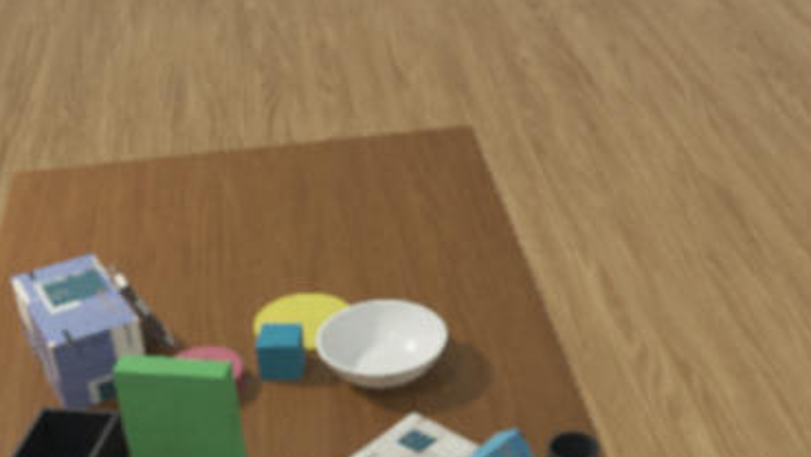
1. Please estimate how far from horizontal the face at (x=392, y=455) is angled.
roughly 0 degrees
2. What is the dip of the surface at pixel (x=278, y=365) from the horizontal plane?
roughly 90 degrees
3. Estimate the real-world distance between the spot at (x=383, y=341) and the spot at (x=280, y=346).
roughly 10.4 cm
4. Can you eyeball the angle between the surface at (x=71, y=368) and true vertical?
roughly 0 degrees
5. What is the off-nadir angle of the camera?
roughly 60 degrees
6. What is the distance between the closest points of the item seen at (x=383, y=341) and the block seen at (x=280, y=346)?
roughly 1.5 cm
